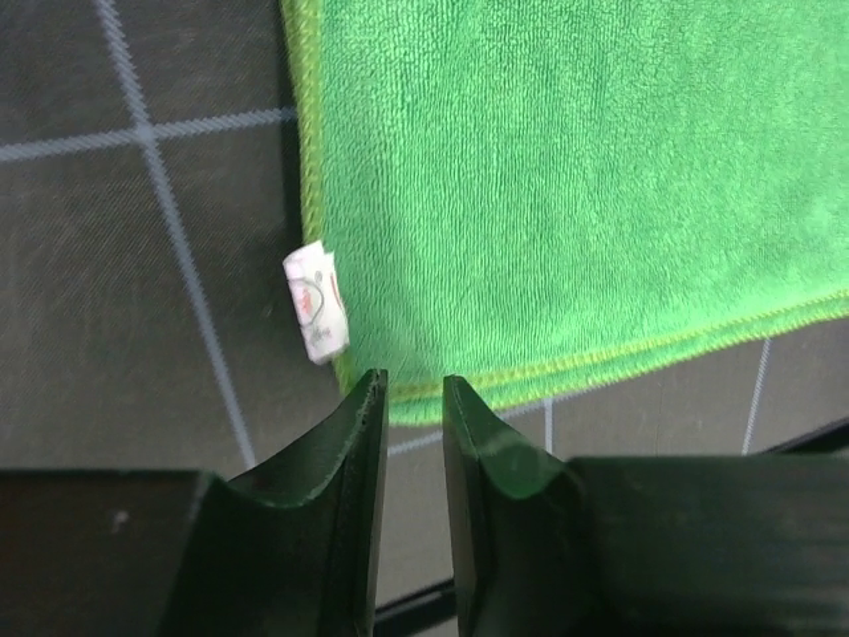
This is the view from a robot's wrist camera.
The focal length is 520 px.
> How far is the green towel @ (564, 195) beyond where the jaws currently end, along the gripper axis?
approximately 4.7 centimeters
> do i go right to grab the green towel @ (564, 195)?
yes
